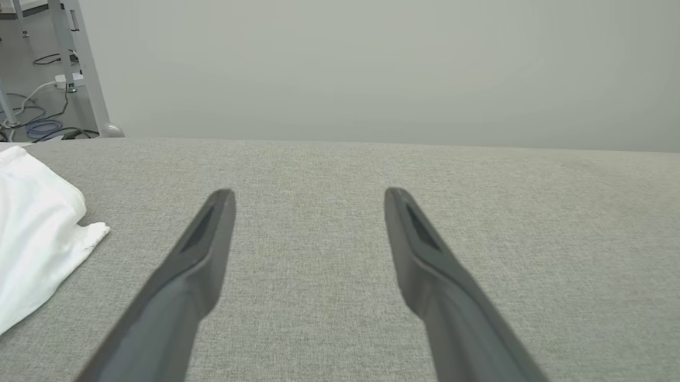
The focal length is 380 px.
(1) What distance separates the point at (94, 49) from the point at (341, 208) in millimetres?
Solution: 559
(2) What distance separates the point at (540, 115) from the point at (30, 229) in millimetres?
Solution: 735
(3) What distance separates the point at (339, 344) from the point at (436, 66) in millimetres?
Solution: 521
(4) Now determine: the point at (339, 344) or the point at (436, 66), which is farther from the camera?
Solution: point at (436, 66)
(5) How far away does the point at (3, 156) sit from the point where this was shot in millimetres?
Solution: 259
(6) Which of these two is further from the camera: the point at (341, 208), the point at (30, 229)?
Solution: point at (341, 208)
